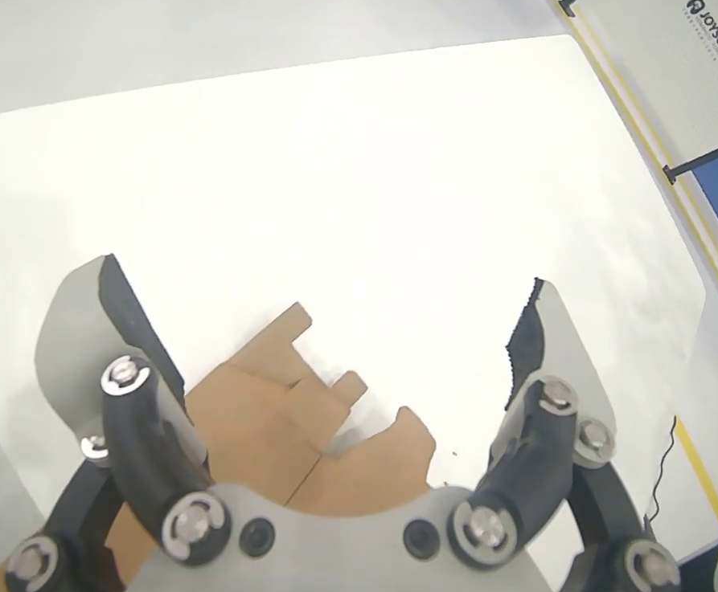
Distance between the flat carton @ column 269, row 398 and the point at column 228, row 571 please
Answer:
17.3 centimetres
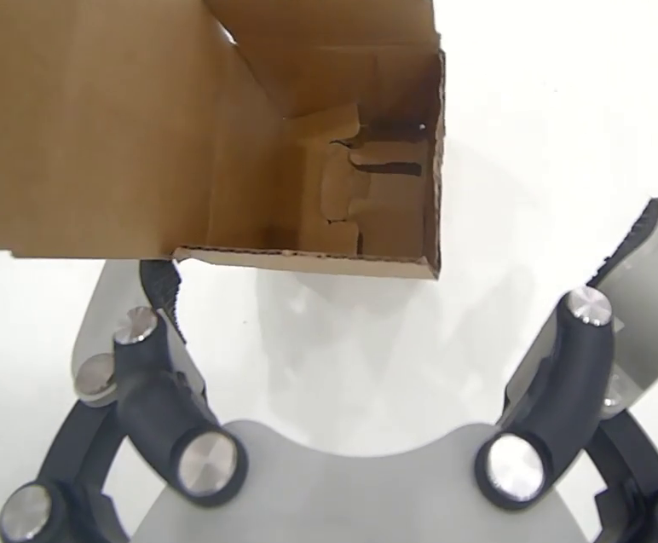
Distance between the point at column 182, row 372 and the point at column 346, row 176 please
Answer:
14.8 centimetres
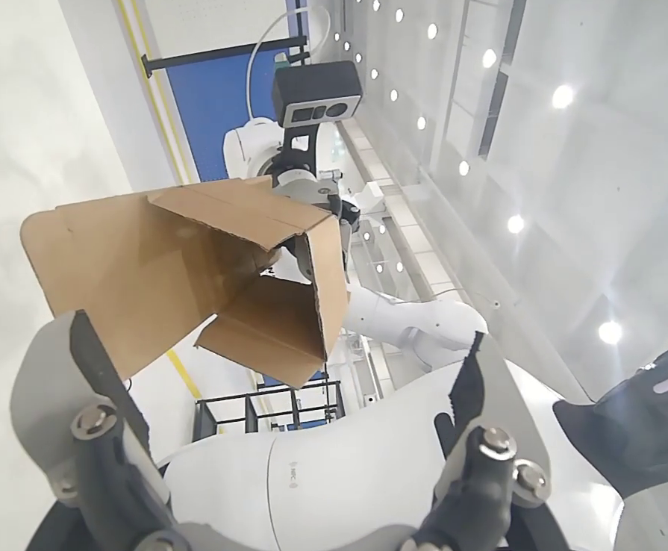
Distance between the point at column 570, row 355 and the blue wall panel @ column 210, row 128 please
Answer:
492.9 centimetres
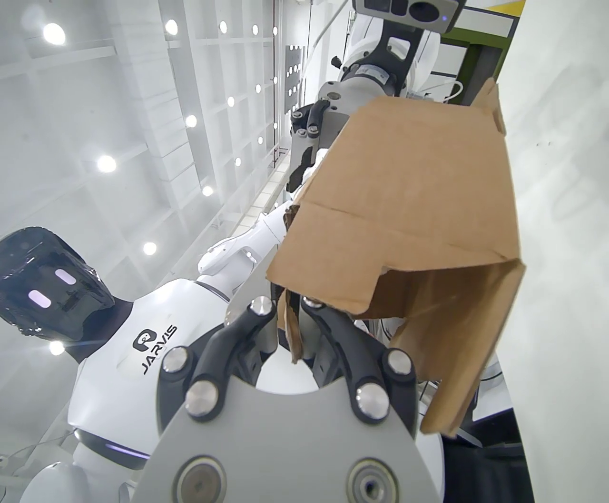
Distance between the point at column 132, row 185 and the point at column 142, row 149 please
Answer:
66.5 centimetres
